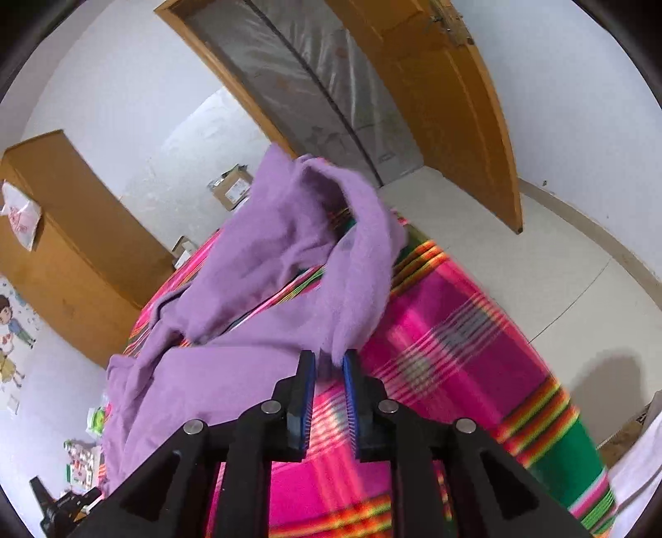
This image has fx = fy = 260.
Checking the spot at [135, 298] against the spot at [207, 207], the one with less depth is the spot at [135, 298].
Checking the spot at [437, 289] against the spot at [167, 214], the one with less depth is the spot at [437, 289].
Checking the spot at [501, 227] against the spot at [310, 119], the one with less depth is the spot at [501, 227].
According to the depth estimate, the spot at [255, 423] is 0.07m from the camera.
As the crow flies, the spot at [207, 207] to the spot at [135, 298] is 0.70m.
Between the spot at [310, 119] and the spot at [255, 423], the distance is 1.69m.
